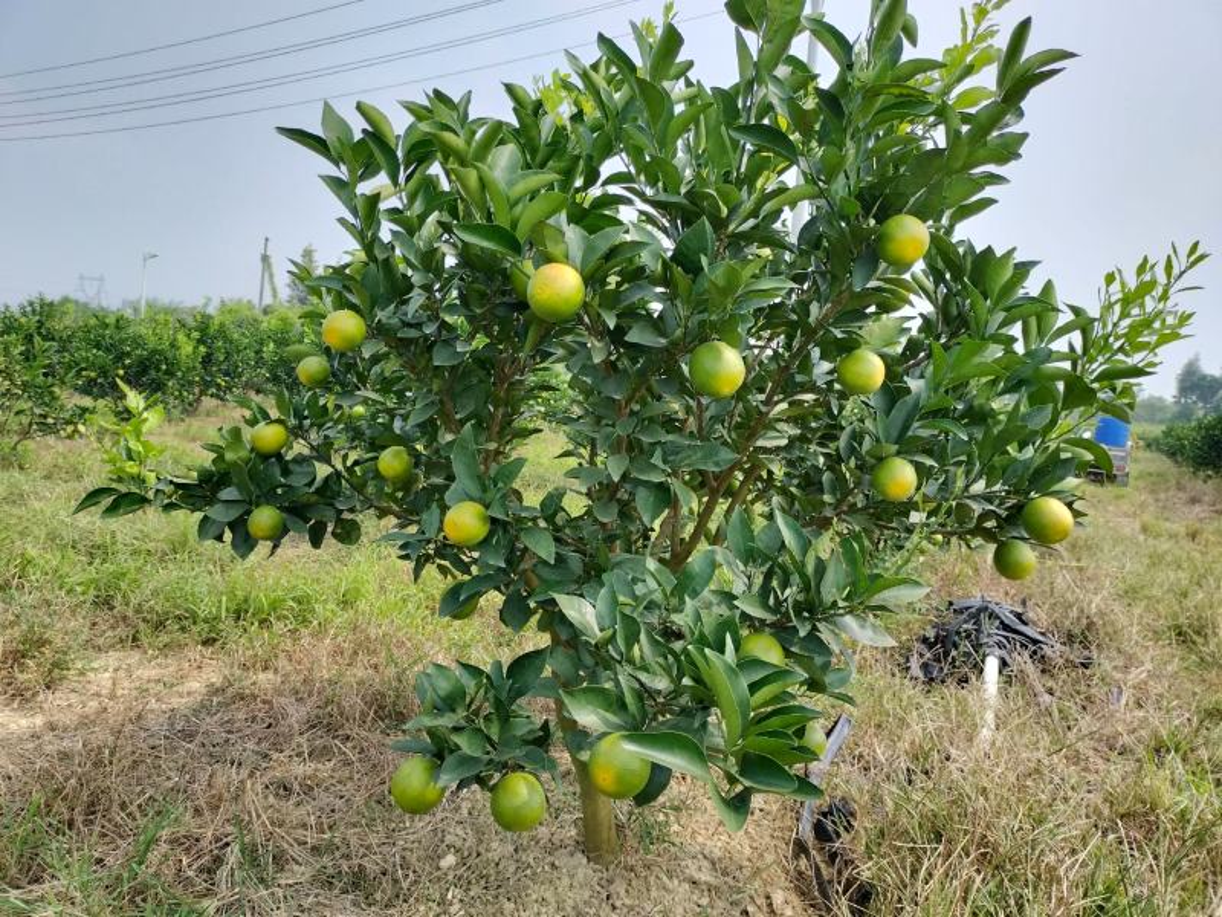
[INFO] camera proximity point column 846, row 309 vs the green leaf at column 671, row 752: The green leaf at column 671, row 752.
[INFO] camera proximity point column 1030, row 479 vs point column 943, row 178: Point column 943, row 178.
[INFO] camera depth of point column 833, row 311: 141cm.
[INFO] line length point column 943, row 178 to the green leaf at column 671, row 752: 85cm.
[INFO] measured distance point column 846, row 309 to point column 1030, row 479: 41cm.
